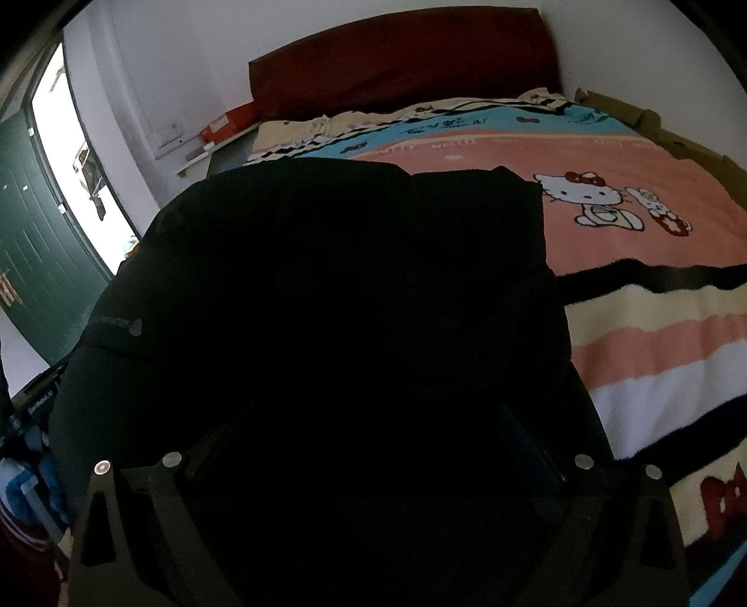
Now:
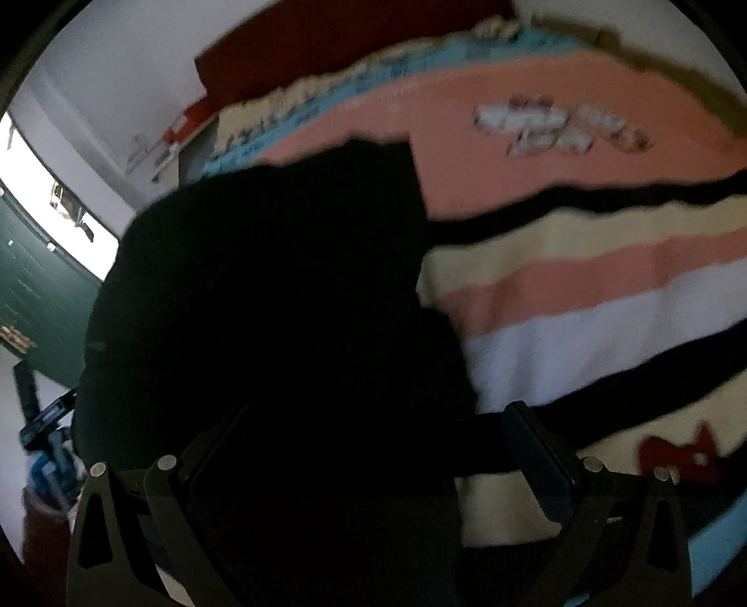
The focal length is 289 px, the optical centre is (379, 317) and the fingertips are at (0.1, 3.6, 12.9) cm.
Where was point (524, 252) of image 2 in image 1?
[607, 320]
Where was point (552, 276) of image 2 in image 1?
[631, 344]
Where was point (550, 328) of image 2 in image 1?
[633, 391]
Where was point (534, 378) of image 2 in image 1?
[623, 435]
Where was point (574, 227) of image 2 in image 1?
[644, 302]
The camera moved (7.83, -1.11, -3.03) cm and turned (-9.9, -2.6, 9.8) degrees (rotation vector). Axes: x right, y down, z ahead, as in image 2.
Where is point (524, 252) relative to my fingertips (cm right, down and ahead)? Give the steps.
In image 1: (607, 320)
Lens distortion: too large to triangulate
Depth by eye ≈ 20.0 cm
Right of the camera ≈ 11.2 cm
Down from the camera ≈ -5.0 cm
From the fingertips = (right, down, depth) − fingertips = (11.2, -5.0, 20.0) − (0.1, 3.6, 12.9) = (11.1, -8.6, 7.1) cm
Between the fingers? no
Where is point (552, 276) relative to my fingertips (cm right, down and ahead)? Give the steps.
In image 1: (631, 344)
Lens distortion: too large to triangulate
Depth by eye ≈ 18.0 cm
Right of the camera ≈ 12.5 cm
Down from the camera ≈ -3.0 cm
From the fingertips = (right, down, depth) − fingertips = (12.5, -3.0, 18.0) − (0.1, 3.6, 12.9) = (12.4, -6.6, 5.1) cm
Between the fingers? no
